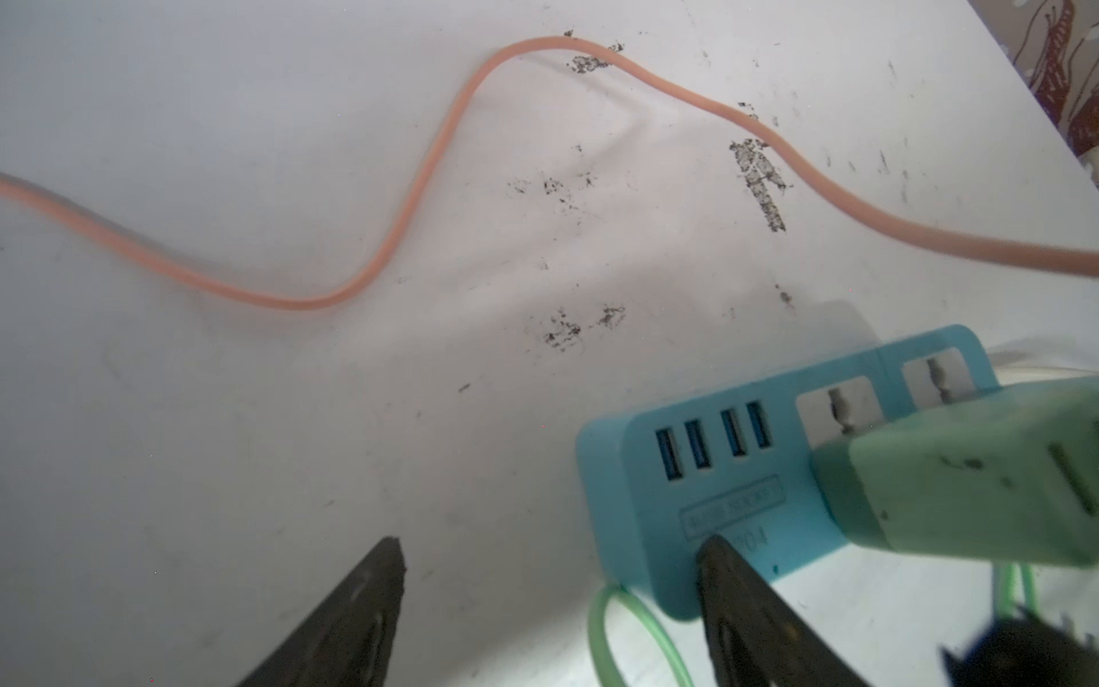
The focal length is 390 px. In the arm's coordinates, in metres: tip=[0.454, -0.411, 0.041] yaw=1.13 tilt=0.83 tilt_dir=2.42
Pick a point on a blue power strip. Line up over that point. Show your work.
Blue power strip: pixel (692, 468)
Going straight down, the gripper lands at: (525, 539)
Offset right in the picture ≈ 0.038 m
Offset up in the picture ≈ 0.019 m
Picture right, in the arm's axes = (cos(yaw), sin(yaw)) = (cos(1.13), sin(1.13)) = (0.427, 0.904)
Picture up, in the arm's axes = (-sin(yaw), cos(yaw)) = (-0.904, 0.427)
Move = offset right × picture right + offset up × picture up = 0.038 × (0.427, 0.904) + 0.019 × (-0.904, 0.427) = (-0.001, 0.042) m
New position = tip + move = (0.454, -0.411) + (-0.001, 0.042) = (0.453, -0.369) m
Length of the move = √((-0.001)² + 0.042²) = 0.042 m
Lined up before the move (within 0.02 m)? 0.042 ≥ 0.02, so no
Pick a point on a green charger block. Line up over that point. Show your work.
Green charger block: pixel (971, 480)
Going straight down, the gripper lands at: (525, 539)
Offset right in the picture ≈ 0.080 m
Offset up in the picture ≈ 0.017 m
Picture right, in the arm's axes = (cos(yaw), sin(yaw)) = (cos(1.13), sin(1.13)) = (0.427, 0.904)
Picture up, in the arm's axes = (-sin(yaw), cos(yaw)) = (-0.904, 0.427)
Move = offset right × picture right + offset up × picture up = 0.080 × (0.427, 0.904) + 0.017 × (-0.904, 0.427) = (0.019, 0.080) m
New position = tip + move = (0.454, -0.411) + (0.019, 0.080) = (0.473, -0.331) m
Length of the move = √(0.019² + 0.080²) = 0.082 m
Lined up before the move (within 0.02 m)? 0.082 ≥ 0.02, so no
